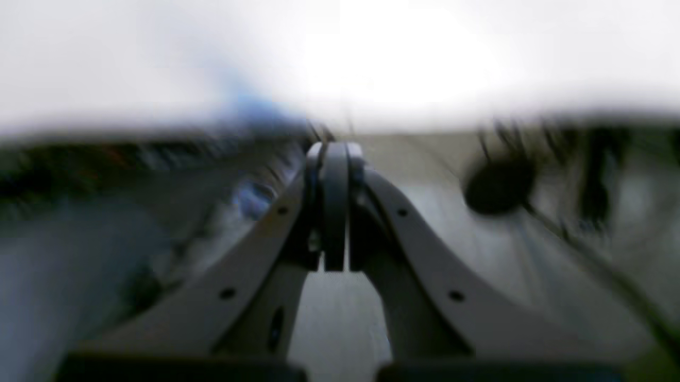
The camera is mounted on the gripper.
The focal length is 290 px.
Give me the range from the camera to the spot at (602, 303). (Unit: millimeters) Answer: about 967 millimeters
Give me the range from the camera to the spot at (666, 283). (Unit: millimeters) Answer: about 944 millimeters
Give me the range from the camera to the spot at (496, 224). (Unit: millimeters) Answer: about 918 millimeters
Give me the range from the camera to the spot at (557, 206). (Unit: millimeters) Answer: about 881 millimeters
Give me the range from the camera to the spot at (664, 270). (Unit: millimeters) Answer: about 932 millimeters
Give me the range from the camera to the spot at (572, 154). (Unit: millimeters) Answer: about 829 millimeters
